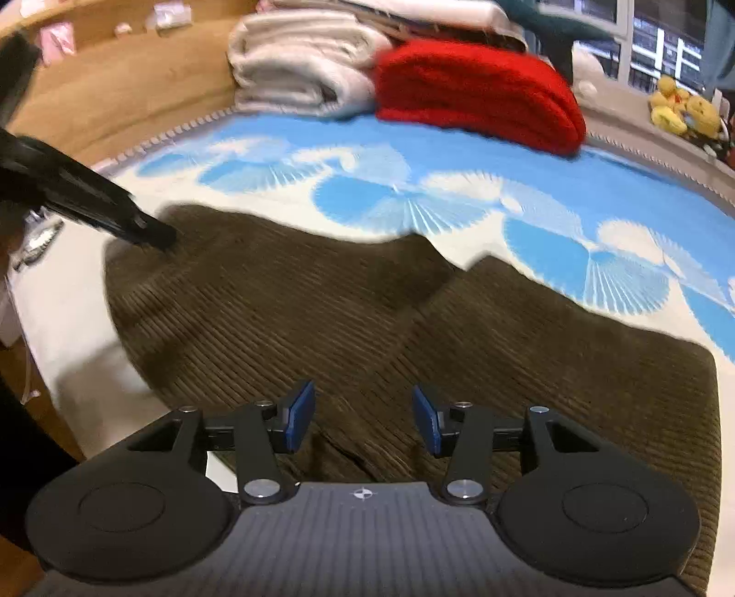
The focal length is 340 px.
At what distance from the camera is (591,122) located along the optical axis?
37.69 inches

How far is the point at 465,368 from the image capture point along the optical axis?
23.4cm

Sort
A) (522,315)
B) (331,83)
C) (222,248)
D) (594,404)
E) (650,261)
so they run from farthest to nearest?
(331,83), (650,261), (222,248), (522,315), (594,404)

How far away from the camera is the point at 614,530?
37 millimetres

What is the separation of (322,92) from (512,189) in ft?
2.20

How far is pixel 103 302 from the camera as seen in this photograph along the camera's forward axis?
1.084 feet

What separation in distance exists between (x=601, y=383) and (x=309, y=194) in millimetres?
467

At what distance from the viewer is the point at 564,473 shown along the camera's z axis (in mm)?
56

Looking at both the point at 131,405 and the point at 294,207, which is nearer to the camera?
the point at 131,405

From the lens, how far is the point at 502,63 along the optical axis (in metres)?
0.63

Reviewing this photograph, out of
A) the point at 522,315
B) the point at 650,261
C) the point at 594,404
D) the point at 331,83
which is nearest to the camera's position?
the point at 594,404

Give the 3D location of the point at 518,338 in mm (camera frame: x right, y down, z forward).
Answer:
(121, 23, 249)

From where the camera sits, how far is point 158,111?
818 millimetres

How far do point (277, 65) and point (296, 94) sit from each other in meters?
0.13

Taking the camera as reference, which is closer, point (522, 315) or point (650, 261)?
point (522, 315)

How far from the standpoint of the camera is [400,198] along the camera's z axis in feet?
1.64

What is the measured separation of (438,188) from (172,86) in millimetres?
962

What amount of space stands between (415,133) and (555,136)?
366 millimetres

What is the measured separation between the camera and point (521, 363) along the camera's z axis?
23.6 cm

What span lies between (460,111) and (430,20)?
1.008 feet

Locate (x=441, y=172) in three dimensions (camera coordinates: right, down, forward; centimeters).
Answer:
(13.9, -25.0, 58.4)

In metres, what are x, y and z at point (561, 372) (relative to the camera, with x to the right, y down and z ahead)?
(0.151, 0.049, 0.230)
